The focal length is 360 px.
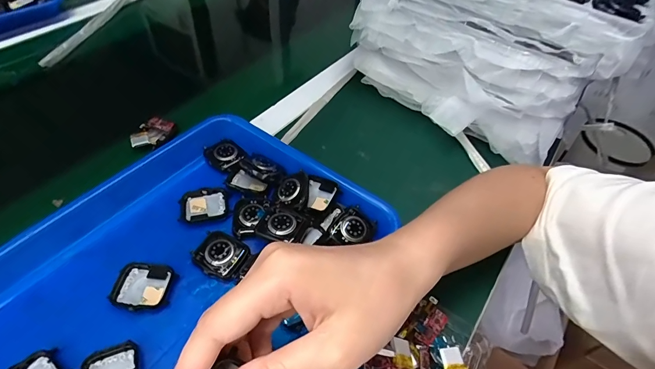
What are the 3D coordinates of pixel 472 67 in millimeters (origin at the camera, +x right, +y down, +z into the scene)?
(162, -130, 399)

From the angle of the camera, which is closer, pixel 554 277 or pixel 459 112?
pixel 554 277

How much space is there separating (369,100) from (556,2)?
0.234 meters

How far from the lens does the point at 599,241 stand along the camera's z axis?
0.252 m

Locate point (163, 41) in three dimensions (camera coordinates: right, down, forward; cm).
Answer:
(-80.5, -70.4, 175.2)

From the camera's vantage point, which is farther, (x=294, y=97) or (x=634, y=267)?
(x=294, y=97)

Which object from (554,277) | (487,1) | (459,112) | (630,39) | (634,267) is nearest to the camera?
(634,267)

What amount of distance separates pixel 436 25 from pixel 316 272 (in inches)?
13.82

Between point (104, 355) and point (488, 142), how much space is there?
1.412ft

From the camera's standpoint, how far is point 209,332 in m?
0.157

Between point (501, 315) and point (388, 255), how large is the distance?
622 mm

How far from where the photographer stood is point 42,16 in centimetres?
57.4

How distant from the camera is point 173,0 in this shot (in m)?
1.538

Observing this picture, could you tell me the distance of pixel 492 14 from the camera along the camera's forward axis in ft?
1.230

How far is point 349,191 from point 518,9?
0.819 ft

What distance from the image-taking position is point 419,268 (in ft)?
0.653

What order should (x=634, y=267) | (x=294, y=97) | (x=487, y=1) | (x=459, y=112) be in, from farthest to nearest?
1. (x=294, y=97)
2. (x=459, y=112)
3. (x=487, y=1)
4. (x=634, y=267)

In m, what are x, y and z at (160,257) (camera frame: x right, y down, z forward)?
(-0.147, 0.064, 0.314)

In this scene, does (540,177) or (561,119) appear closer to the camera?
(540,177)

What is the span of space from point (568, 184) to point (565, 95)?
0.423ft

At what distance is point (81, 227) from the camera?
0.338 meters

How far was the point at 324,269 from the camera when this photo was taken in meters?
0.173

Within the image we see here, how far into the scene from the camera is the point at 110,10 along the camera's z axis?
613mm
